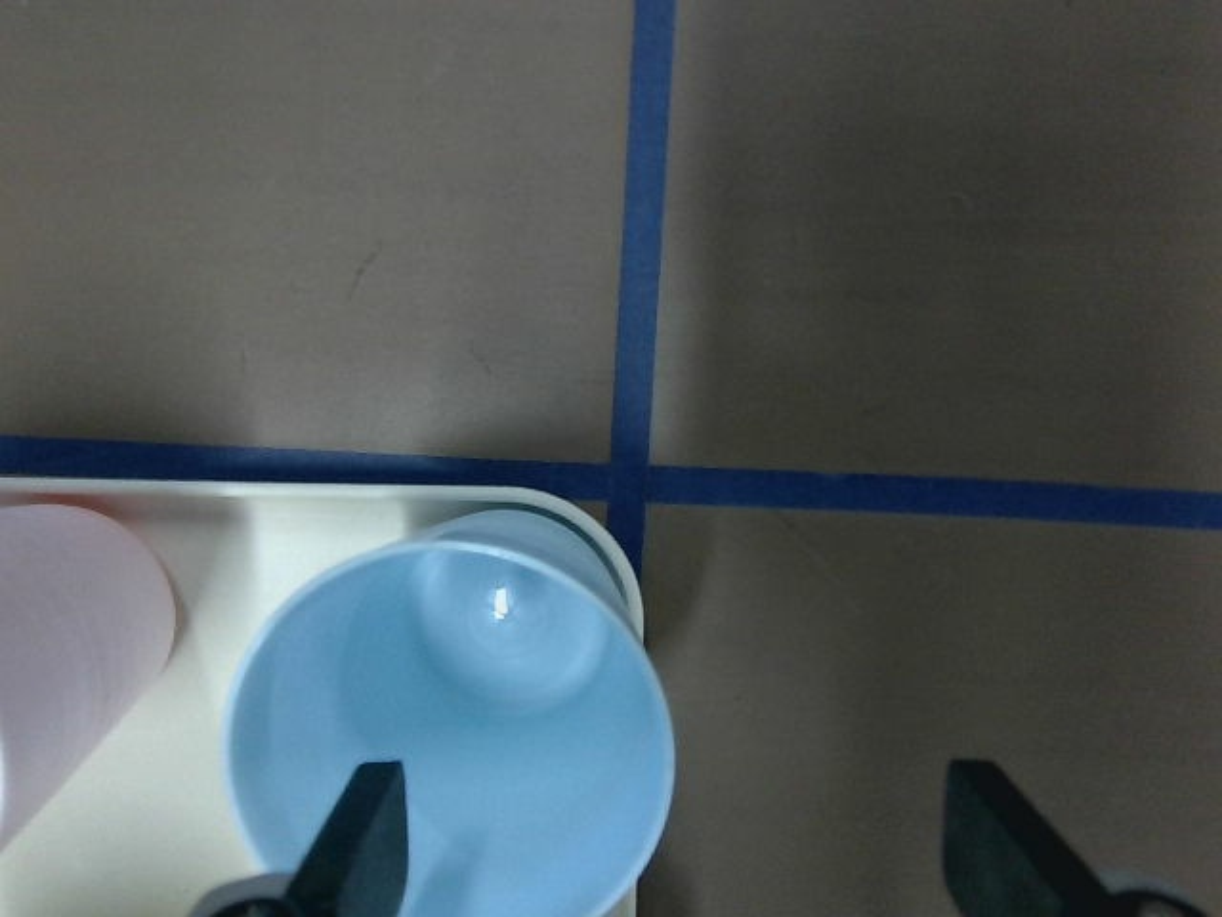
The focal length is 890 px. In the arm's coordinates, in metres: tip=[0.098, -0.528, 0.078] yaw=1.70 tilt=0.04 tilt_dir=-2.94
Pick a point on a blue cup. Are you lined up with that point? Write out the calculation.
Blue cup: pixel (472, 654)
Going straight down, the gripper lands at: (682, 768)
Gap right in the picture ≈ -0.051 m
Gap up in the picture ≈ 0.003 m
Picture right, in the arm's axes = (cos(yaw), sin(yaw)) = (cos(1.70), sin(1.70)) = (-0.129, 0.992)
Picture up, in the arm's axes = (-sin(yaw), cos(yaw)) = (-0.992, -0.129)
Move = gap right × picture right + gap up × picture up = -0.051 × (-0.129, 0.992) + 0.003 × (-0.992, -0.129) = (0.004, -0.051) m
New position = tip + move = (0.098, -0.528) + (0.004, -0.051) = (0.102, -0.579) m
Distance to move = √(0.004² + (-0.051)²) = 0.051 m
Lined up (within 0.02 m)? 0.051 ≥ 0.02, so no
